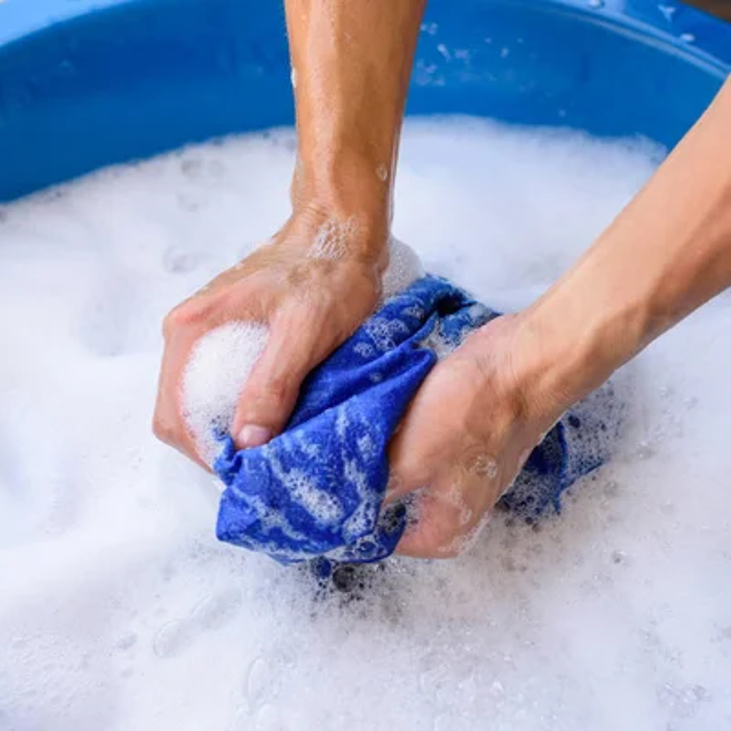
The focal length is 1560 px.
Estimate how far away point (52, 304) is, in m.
1.132
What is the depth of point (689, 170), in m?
0.748
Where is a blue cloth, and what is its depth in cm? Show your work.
Pixel: (357, 437)
Opposite edges: (218, 514), (609, 393)
Span in the image = sqrt((609 - 218)**2 + (514 - 393)**2) = 409 px
Physical span ~ 22.0 cm
Depth = focal length * physical span / span in the image = 1560 * 22.0 / 409 = 83.9 cm
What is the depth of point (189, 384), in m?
0.875
